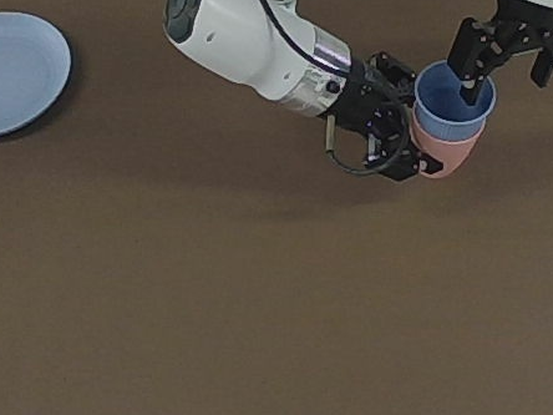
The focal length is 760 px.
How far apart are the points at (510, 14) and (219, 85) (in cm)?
51.5
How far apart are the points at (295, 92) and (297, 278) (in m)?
0.29
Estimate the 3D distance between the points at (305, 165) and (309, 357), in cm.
26.0
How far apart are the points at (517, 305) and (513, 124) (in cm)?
26.9
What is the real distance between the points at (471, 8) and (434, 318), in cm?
52.1
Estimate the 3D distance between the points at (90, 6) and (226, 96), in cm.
27.7
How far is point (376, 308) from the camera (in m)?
0.92
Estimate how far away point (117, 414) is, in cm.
83.9
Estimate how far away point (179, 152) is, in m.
1.04
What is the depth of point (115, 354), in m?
0.88
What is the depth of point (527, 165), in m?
1.04
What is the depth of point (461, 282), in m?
0.94
